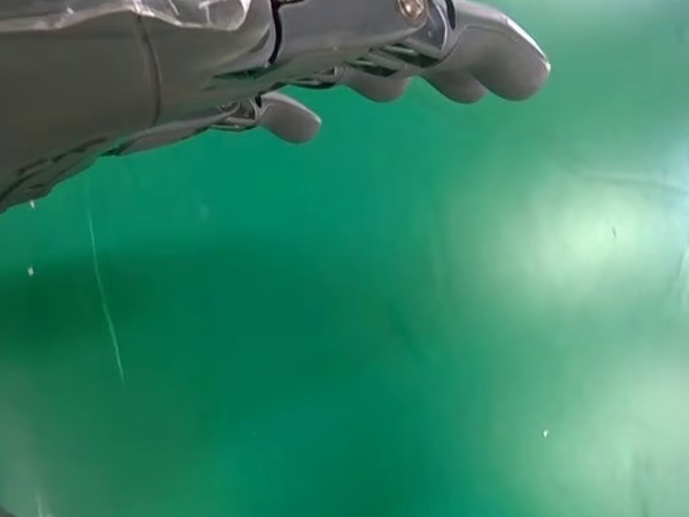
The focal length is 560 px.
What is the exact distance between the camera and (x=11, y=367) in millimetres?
163

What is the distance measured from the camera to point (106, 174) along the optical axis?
0.606 feet

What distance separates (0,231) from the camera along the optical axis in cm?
16.3

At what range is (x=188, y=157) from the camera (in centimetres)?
20.5
